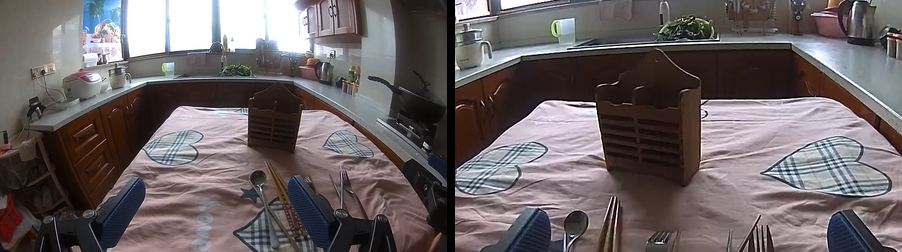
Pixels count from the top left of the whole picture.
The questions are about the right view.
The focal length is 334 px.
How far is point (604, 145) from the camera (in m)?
0.518
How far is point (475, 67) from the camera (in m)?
1.427
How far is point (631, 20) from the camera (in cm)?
206.8
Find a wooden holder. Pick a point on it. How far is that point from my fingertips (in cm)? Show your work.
Where the fingertips would meet: pixel (690, 205), depth ≈ 12.9 cm
Wooden holder: pixel (649, 124), depth ≈ 46.9 cm
Forward = object depth - fingertip depth = 46.9 - 12.9 = 34.0 cm
Right of the fingertips ≈ -5.4 cm
Down from the fingertips ≈ -2.2 cm
Straight-line distance = √(forward² + right² + down²) = √(34.0² + (-5.4)² + (-2.2)²) = 34.5 cm
